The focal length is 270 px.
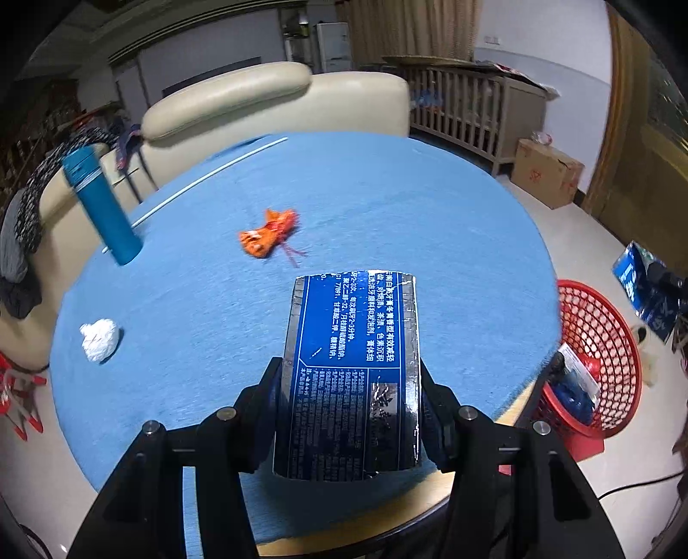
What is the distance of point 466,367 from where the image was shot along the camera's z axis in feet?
0.611

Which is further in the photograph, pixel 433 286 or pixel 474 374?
pixel 433 286

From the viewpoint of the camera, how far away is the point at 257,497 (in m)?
0.134

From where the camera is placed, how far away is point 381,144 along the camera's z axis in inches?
20.86

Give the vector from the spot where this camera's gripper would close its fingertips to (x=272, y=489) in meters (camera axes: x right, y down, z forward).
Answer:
(-0.047, 0.095, 0.008)

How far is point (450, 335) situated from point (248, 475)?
19.1 centimetres

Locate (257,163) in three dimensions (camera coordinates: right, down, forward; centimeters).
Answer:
(-19.4, -29.9, 52.4)

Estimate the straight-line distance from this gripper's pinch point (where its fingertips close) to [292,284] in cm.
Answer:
14.8

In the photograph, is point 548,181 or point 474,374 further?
point 548,181

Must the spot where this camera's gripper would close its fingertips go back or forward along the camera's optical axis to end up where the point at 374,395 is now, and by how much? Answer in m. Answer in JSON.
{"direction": "back", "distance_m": 0.043}

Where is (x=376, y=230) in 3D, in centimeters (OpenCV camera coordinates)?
(4.0, -7.7, 30.7)

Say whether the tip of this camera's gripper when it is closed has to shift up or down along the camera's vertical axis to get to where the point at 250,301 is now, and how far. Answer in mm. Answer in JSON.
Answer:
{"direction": "up", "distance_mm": 29}

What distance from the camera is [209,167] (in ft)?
1.827

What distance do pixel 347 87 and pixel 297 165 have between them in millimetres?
418

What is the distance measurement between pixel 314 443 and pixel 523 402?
0.172 meters

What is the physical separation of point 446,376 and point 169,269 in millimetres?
350

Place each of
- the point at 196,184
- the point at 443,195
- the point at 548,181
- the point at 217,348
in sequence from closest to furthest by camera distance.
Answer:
1. the point at 217,348
2. the point at 443,195
3. the point at 196,184
4. the point at 548,181

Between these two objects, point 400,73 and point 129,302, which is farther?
point 400,73

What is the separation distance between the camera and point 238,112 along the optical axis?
1.852 ft

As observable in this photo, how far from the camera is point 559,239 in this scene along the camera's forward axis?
1.189m

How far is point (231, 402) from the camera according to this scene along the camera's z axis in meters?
0.183

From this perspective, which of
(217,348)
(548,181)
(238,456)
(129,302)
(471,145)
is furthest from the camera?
(471,145)

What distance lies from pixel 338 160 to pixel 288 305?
35.8 cm

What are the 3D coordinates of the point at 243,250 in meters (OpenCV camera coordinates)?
(-0.123, -0.056, 0.307)

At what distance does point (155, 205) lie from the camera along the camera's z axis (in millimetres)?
468

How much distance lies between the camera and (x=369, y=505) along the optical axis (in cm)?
12.9

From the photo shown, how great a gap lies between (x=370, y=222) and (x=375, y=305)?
0.236m
